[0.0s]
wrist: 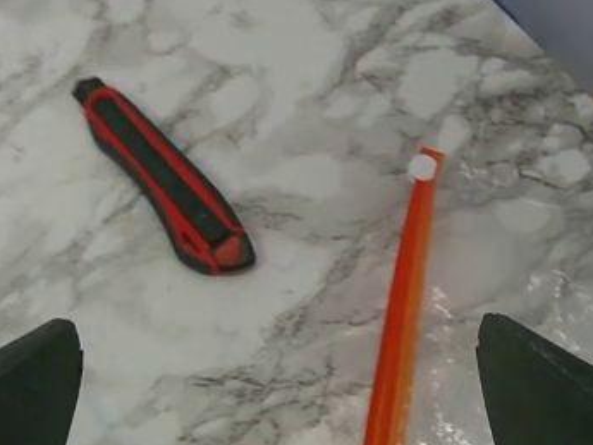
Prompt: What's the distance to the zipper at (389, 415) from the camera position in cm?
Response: 32.7 cm

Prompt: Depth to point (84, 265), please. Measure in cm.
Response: 38.6 cm

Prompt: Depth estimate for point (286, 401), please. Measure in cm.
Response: 35.3 cm

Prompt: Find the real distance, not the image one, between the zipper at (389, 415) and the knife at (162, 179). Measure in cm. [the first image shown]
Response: 18.0 cm

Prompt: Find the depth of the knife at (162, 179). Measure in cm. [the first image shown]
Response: 38.6 cm

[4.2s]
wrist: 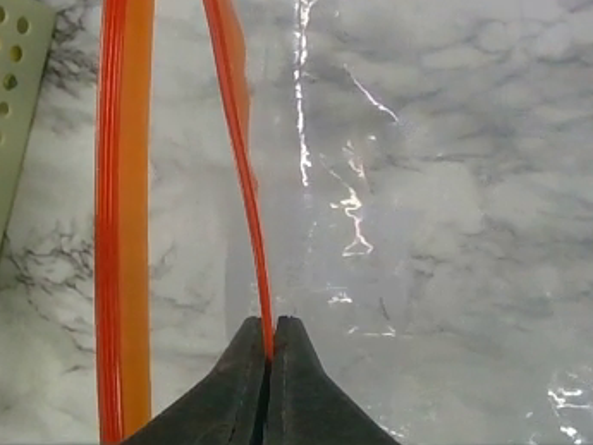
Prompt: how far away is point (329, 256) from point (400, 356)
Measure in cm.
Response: 5.2 cm

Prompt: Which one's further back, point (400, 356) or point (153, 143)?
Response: point (153, 143)

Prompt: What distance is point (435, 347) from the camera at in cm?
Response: 26.9 cm

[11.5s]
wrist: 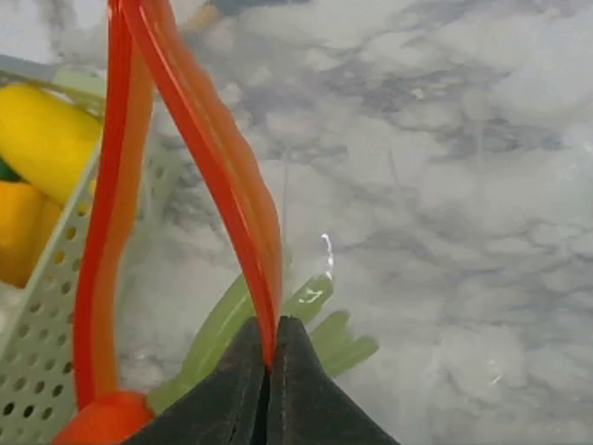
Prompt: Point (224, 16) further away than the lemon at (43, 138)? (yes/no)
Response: yes

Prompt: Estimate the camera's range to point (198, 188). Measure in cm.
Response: 44.3 cm

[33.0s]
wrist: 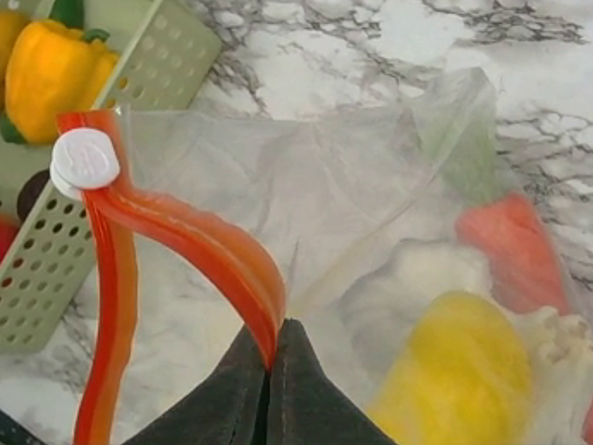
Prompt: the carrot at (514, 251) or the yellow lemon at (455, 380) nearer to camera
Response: the yellow lemon

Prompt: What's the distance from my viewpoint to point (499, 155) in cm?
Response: 38.4 cm

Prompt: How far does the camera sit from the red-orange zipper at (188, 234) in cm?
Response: 13.1 cm

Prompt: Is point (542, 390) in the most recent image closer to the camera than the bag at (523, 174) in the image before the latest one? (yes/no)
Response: yes

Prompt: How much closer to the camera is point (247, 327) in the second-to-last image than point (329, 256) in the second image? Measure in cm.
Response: 15.6 cm

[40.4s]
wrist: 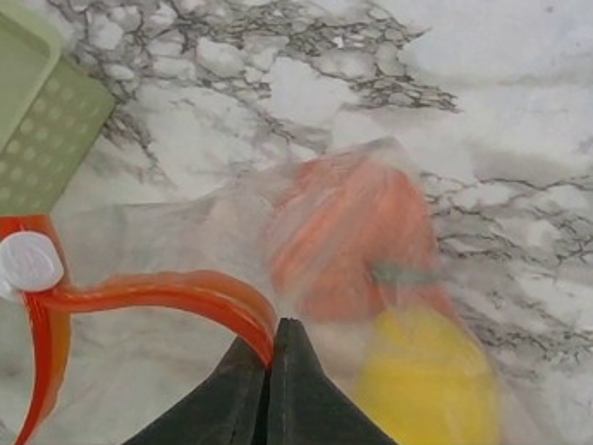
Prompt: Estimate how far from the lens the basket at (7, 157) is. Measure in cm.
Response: 40.5 cm

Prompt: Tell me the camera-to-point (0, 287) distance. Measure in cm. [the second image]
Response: 37.2 cm

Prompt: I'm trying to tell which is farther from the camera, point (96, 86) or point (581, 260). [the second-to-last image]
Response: point (96, 86)

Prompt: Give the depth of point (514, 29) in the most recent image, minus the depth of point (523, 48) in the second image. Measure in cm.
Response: 14.8 cm

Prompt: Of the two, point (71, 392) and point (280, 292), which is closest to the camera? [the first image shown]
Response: point (71, 392)

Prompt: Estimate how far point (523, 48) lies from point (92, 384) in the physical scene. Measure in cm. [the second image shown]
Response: 25.5 cm

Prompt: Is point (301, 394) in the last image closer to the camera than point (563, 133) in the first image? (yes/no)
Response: yes

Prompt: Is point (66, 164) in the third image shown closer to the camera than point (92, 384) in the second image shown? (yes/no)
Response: no

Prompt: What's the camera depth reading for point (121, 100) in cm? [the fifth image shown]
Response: 47.9 cm

